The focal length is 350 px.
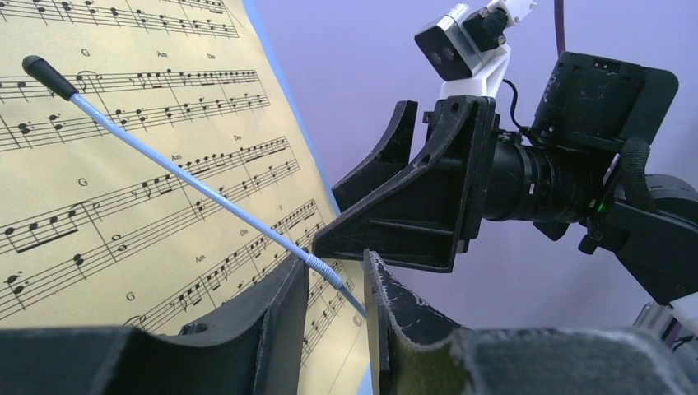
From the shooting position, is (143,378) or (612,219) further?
(612,219)

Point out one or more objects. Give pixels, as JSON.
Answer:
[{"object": "thin blue page-holder wire", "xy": [189, 177]}]

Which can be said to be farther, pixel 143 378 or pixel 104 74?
pixel 104 74

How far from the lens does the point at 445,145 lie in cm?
19.1

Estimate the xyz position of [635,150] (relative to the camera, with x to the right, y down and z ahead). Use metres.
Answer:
(0.176, -0.032, 0.219)

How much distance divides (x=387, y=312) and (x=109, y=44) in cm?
15.7

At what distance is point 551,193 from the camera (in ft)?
0.762

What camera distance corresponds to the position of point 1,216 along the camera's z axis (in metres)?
0.104

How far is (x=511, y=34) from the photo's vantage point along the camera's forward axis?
448 millimetres

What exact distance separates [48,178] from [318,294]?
13.2 centimetres

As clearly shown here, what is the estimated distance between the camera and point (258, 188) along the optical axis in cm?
19.3

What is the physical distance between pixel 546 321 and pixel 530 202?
48.4cm

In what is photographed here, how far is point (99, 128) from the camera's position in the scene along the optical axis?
0.135 meters

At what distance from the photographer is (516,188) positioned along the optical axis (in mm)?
221

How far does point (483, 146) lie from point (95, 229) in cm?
18.0

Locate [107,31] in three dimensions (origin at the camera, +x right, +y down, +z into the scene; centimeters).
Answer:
(-10.4, -7.1, 14.7)

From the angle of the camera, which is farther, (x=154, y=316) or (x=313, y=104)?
(x=313, y=104)

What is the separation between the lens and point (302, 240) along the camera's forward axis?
0.211 meters
